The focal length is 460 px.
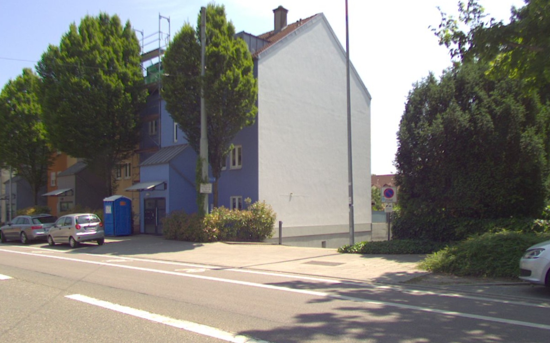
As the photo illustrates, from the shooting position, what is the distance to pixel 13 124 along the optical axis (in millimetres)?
34473

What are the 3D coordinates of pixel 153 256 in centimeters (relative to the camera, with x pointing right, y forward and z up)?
(-455, 1690, -311)

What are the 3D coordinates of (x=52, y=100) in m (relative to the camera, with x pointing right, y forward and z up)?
(-12.89, 26.66, 3.99)

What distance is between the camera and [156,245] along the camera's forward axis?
2080cm

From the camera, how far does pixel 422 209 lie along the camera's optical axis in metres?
16.0

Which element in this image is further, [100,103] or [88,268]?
[100,103]

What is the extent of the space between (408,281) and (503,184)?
654 cm

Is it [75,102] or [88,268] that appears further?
[75,102]

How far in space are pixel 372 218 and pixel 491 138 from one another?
1887cm

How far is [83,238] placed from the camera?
2043 centimetres

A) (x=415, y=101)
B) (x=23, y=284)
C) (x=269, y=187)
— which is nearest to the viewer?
(x=23, y=284)

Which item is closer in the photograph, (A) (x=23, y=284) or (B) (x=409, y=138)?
(A) (x=23, y=284)

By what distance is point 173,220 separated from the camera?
71.7 ft

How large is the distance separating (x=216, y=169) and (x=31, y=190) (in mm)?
21938

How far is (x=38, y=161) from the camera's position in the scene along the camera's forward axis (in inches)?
1387

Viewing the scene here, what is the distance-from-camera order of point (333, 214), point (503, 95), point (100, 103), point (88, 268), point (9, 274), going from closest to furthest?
1. point (9, 274)
2. point (88, 268)
3. point (503, 95)
4. point (100, 103)
5. point (333, 214)

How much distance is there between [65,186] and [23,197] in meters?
9.81

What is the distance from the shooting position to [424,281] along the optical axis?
993cm

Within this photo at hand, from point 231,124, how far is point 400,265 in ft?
38.4

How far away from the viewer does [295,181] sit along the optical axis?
2608cm

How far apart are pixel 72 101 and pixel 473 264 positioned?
907 inches

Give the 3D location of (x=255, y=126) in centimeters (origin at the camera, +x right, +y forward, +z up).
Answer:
(-102, 2407, 228)

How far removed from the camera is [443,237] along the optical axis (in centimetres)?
1556
